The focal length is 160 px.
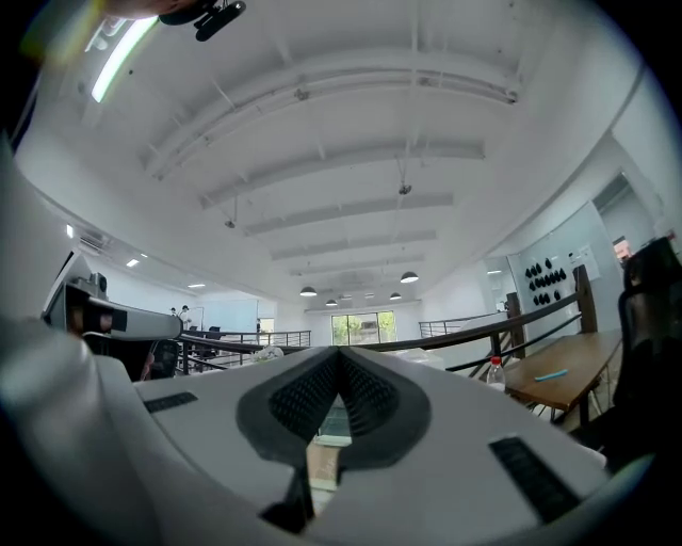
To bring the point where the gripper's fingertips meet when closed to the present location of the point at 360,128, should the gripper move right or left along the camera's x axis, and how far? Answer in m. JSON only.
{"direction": "right", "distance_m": 0.278}

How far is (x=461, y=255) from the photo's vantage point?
3.362 meters

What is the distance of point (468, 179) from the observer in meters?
2.562

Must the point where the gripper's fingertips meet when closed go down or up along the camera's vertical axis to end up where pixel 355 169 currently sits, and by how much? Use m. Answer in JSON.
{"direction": "up", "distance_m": 1.826}

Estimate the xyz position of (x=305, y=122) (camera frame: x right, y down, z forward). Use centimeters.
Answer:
(-48.1, -197.3, 166.7)

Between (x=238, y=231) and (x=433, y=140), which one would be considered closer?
(x=433, y=140)

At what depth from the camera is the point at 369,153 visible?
2.182 metres

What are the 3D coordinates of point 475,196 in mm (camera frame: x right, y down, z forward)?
(2689, -1468, 2498)

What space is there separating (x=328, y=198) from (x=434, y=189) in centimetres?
230.2

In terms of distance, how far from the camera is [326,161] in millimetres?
2275

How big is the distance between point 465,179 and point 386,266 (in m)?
3.941

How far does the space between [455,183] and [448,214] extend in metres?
1.072

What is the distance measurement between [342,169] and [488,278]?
4.054m

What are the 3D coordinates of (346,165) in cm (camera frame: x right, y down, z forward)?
(8.5, -163.1, 225.8)

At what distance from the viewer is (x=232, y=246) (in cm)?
407.2

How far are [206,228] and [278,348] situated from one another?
13.627 ft

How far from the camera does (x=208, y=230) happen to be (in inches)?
130.26

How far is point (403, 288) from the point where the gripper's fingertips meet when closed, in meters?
7.310

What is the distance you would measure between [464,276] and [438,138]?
11.148 feet

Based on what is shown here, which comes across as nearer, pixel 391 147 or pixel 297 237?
pixel 391 147

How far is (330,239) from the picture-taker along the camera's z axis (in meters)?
4.774

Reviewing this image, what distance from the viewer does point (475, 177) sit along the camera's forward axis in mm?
2342

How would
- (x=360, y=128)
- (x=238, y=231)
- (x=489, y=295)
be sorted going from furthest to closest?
(x=238, y=231), (x=489, y=295), (x=360, y=128)

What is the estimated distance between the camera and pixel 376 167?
2.535 meters

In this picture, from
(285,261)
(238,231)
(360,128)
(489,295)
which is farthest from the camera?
(285,261)

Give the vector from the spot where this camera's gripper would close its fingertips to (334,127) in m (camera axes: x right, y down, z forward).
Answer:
(-0.094, -2.025, 1.685)

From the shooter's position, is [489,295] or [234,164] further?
[489,295]
